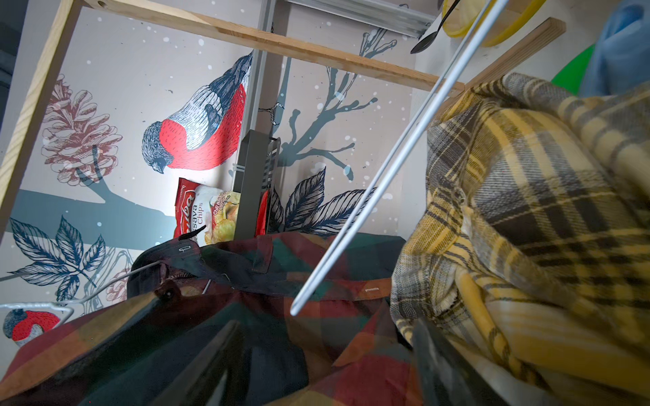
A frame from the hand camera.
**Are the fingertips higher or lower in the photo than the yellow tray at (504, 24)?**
The fingertips are lower in the photo.

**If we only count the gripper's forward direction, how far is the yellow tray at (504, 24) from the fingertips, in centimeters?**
Close to 33cm.

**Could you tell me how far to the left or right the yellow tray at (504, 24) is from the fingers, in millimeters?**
Maybe 259mm to the right.

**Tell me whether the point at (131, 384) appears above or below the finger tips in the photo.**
The point at (131, 384) appears below the finger tips in the photo.

